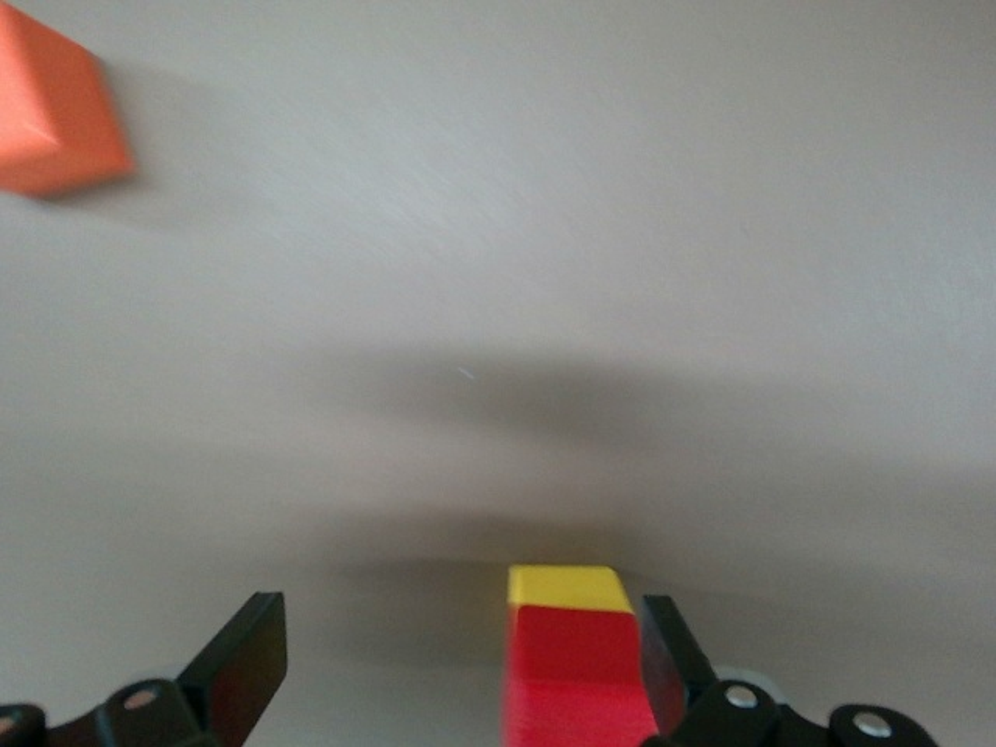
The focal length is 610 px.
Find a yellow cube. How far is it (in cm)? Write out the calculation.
Position in the image: (568, 585)
Opposite edges: (507, 586), (622, 589)
Apparent size = sqrt((622 - 507)^2 + (589 - 586)^2) = 115 px
Actual size: about 5.2 cm
Depth = focal length * actual size / apparent size = 610 * 5.2 / 115 = 27.6 cm
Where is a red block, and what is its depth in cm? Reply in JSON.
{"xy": [571, 685], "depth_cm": 20.9}
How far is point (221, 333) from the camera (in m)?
0.264
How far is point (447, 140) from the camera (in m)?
0.251
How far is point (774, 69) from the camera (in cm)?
24.7
